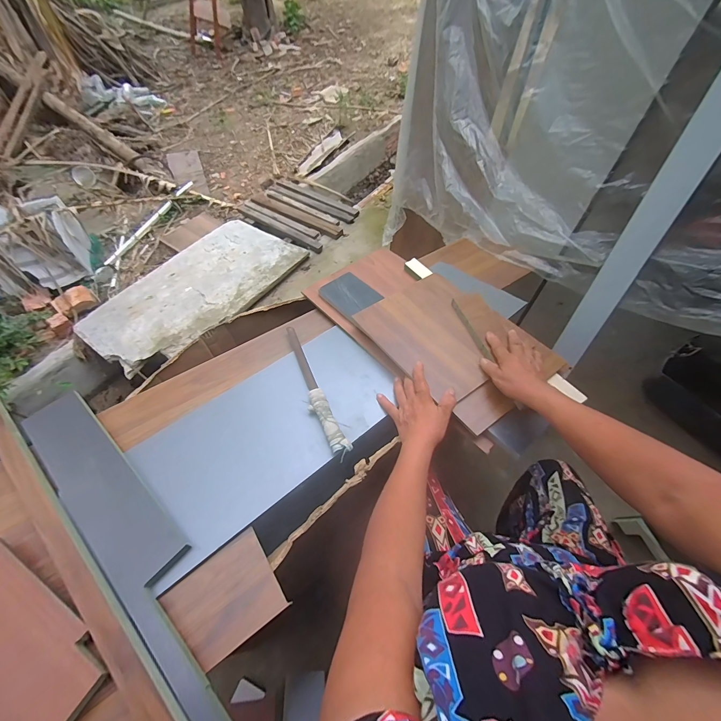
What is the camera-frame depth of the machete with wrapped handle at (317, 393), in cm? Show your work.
Edge pixels: (286, 330), (347, 452)
Physical span across the view ≈ 25.4 cm
Apparent span = sqrt((347 - 286)^2 + (452 - 330)^2) = 136 px
Focal length ≈ 330 px
Distance = focal length * physical span / apparent span = 330 * 25.4 / 136 = 61.6 cm
